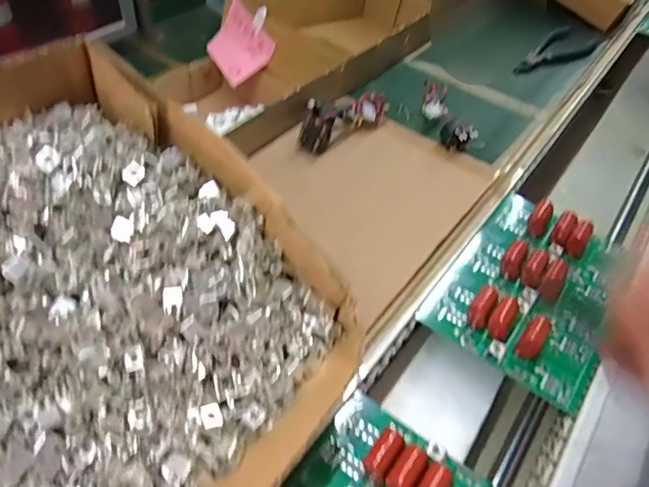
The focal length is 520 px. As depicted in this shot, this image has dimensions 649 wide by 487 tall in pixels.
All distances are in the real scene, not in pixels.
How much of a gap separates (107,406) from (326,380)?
0.370 ft

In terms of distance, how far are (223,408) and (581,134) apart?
0.784 meters

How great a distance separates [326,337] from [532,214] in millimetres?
261

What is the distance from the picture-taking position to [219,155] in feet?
1.100

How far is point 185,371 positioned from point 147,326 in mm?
32

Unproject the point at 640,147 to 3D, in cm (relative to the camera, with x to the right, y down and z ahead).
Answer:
(48.0, -14.6, 78.3)

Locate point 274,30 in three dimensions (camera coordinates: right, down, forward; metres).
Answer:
(-0.064, -0.271, 0.656)

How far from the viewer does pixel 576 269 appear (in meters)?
0.432

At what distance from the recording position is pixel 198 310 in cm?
28.3

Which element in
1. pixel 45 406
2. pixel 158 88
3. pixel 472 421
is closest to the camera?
pixel 45 406

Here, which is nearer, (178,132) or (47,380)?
(47,380)

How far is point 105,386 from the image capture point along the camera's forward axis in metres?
0.259

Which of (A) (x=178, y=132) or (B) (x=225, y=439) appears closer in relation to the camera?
(B) (x=225, y=439)

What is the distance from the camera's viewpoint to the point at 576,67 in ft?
2.179

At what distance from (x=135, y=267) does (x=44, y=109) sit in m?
0.136

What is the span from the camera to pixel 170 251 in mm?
298

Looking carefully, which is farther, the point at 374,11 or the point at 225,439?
the point at 374,11

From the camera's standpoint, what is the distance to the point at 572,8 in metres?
0.770

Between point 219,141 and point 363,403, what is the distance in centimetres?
19.4

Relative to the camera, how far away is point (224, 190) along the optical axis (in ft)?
1.131

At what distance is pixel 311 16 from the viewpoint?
95.8cm

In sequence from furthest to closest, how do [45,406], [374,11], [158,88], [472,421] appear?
1. [374,11]
2. [158,88]
3. [472,421]
4. [45,406]

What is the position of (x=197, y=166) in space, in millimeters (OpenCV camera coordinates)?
(-86, -52, 350)
